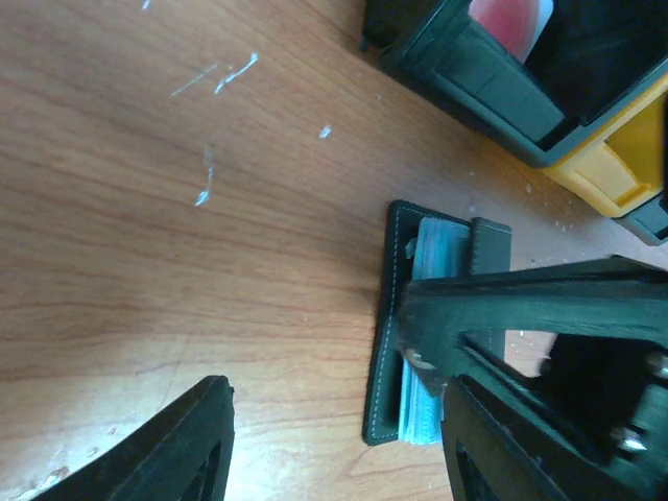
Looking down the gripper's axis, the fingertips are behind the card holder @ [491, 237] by 8.6 centimetres.
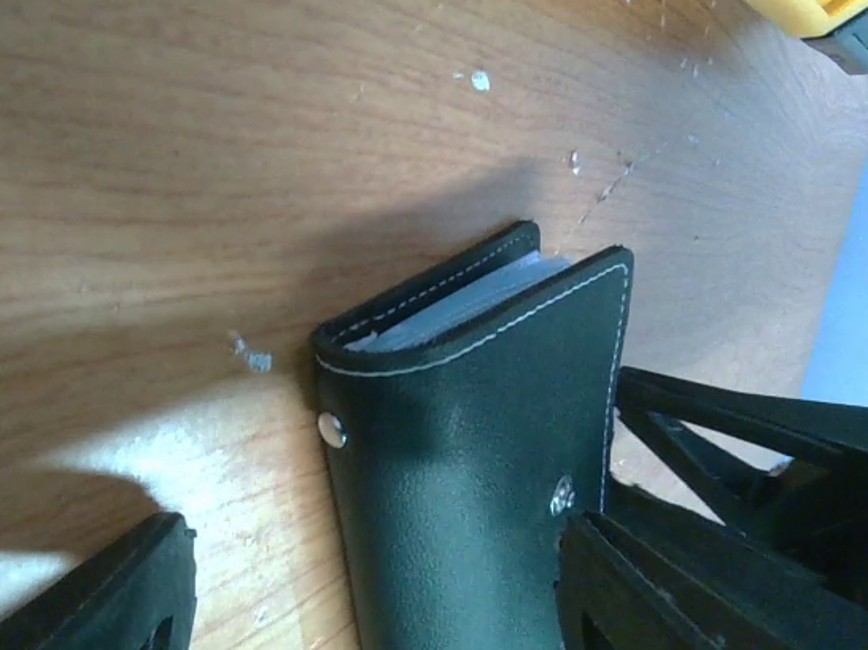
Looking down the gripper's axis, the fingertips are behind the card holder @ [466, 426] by 1.8 centimetres.
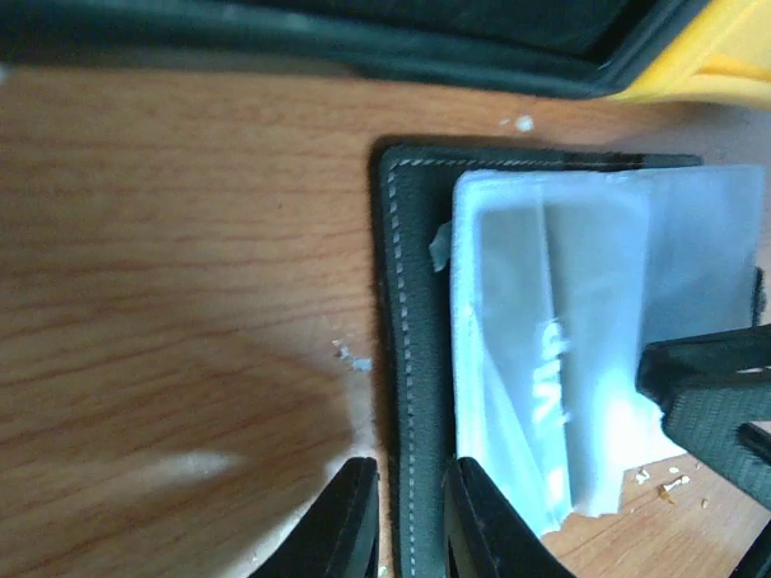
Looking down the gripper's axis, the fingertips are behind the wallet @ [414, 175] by 2.9 centimetres.
